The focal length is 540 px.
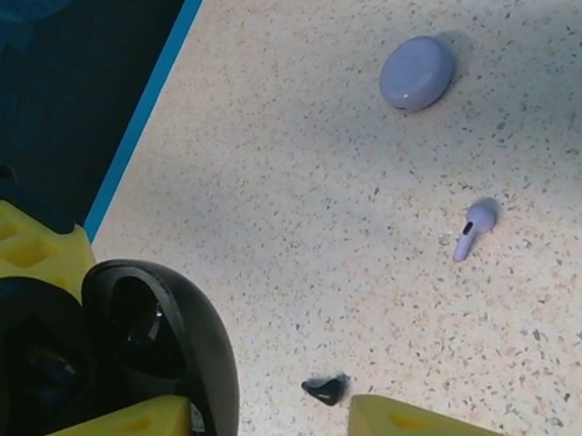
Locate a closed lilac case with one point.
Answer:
(419, 74)

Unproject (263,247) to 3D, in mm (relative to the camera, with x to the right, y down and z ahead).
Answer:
(-22, 23, 417)

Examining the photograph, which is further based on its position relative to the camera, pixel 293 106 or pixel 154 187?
pixel 154 187

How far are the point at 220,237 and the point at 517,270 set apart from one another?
0.258 metres

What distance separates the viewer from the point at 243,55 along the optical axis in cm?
53.9

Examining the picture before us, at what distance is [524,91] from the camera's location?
30.3 centimetres

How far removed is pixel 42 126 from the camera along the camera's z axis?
2.151ft

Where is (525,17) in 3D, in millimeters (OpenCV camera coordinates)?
(137, -118, 319)

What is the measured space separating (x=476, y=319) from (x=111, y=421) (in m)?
0.236

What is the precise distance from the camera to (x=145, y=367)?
8.9 cm

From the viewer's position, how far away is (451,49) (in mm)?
349

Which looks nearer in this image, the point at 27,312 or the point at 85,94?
the point at 27,312

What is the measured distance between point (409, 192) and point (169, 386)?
27.1 cm

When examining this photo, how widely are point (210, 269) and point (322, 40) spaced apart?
21.6 cm

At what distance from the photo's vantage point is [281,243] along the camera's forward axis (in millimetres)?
404

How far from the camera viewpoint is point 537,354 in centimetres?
25.2

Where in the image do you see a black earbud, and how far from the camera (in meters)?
[326, 388], 0.315 meters

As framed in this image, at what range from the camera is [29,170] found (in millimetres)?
660

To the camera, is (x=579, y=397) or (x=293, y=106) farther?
(x=293, y=106)
